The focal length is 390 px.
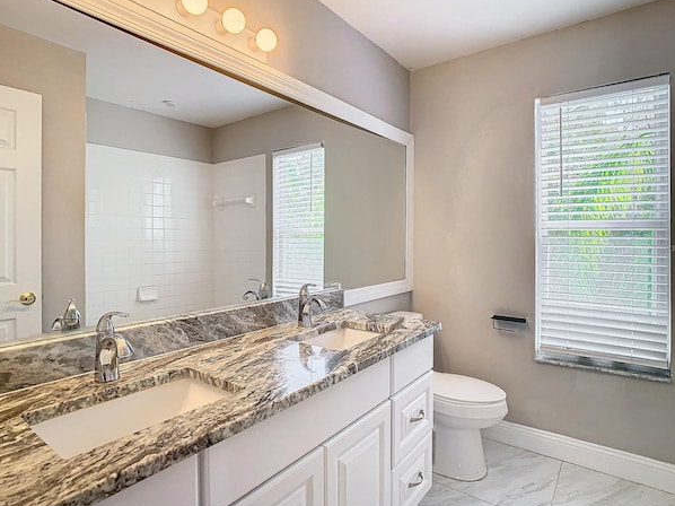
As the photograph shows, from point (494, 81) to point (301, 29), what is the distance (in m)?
1.27

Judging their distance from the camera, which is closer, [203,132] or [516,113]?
[203,132]

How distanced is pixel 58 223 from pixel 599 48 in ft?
8.55

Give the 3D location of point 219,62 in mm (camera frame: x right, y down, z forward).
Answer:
(-445, -718, 1454)

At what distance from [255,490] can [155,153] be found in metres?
1.08

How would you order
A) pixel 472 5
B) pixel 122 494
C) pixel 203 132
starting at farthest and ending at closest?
1. pixel 472 5
2. pixel 203 132
3. pixel 122 494

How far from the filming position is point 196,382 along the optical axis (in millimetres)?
1133

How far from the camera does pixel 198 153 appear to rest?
4.79 ft

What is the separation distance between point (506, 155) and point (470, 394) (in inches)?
55.3

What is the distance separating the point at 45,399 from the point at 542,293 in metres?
2.35

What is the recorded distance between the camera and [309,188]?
200cm

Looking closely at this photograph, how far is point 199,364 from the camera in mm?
1190

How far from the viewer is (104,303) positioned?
1182 mm

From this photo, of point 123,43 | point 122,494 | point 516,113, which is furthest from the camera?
point 516,113

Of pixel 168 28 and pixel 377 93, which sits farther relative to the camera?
pixel 377 93

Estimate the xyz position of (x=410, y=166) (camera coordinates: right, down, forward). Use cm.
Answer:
(50, -60, 270)

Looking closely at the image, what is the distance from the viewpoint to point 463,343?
2564 mm

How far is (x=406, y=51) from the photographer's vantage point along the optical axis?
7.95 ft

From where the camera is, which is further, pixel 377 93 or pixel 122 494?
pixel 377 93

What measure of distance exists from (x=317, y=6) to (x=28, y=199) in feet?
5.16

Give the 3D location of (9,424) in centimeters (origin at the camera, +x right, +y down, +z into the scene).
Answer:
(-69, 36, 82)

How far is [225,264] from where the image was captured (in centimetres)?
156

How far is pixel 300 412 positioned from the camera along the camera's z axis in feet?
3.47
